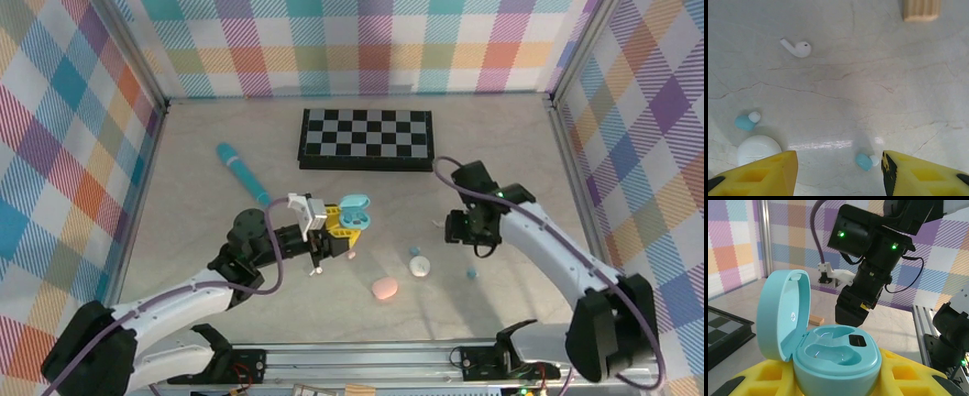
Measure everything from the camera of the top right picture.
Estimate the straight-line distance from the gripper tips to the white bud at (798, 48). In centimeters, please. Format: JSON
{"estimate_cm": 11.9}
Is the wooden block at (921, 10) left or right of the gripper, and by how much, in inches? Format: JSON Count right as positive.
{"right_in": 3.0}
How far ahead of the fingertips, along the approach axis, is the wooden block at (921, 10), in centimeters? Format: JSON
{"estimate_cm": 10.2}
